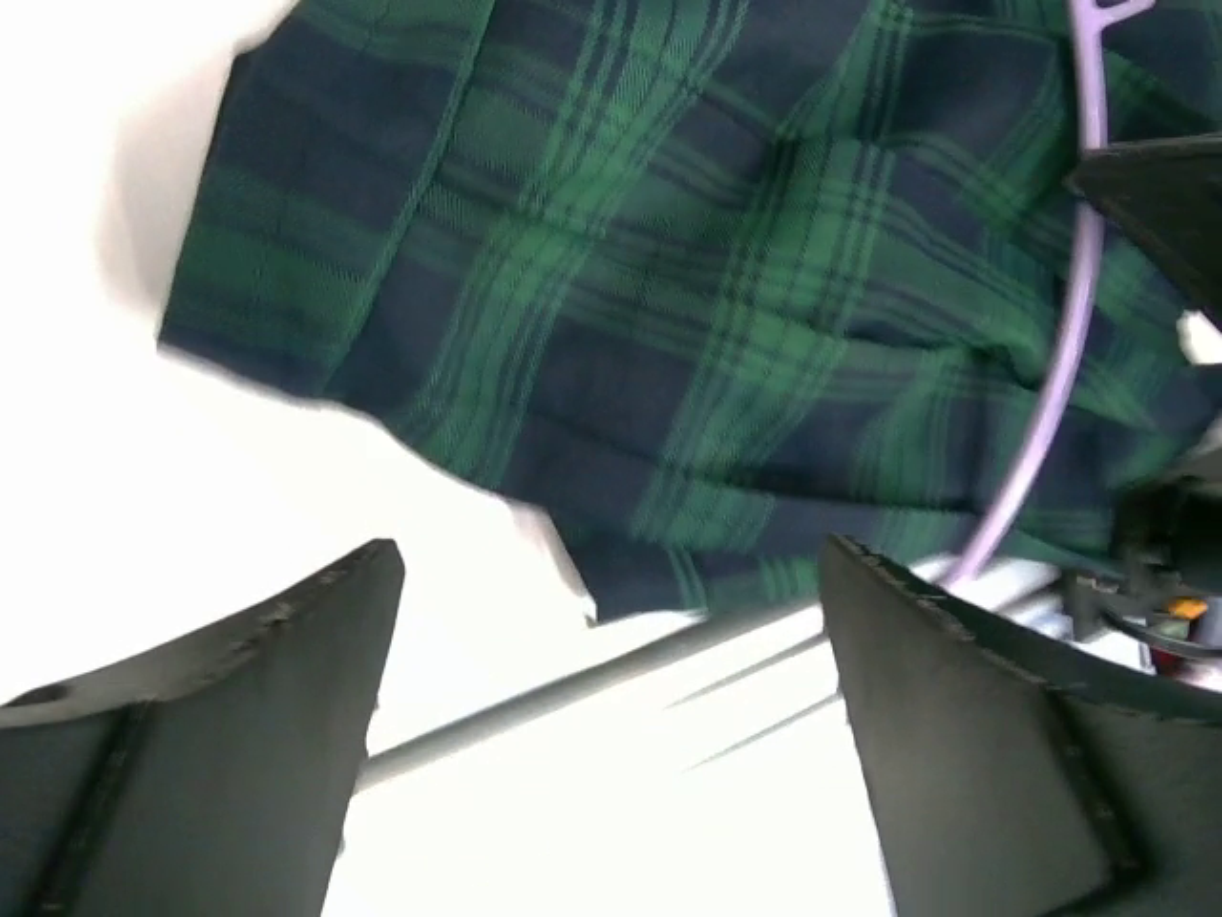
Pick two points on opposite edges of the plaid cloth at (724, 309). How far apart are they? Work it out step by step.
Physical span ≈ 29.0 cm
Edges: (168, 309), (1058, 309)
Span in pixels = 1058 − 168 = 890 px
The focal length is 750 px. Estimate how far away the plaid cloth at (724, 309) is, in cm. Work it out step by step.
Depth = focal length × physical span / span in pixels = 750 × 29.0 / 890 = 24.4 cm
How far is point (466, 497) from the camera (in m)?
0.25
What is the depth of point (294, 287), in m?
0.20
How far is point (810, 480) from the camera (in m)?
0.26
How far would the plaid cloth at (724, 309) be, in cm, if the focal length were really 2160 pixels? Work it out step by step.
Depth = focal length × physical span / span in pixels = 2160 × 29.0 / 890 = 70.4 cm
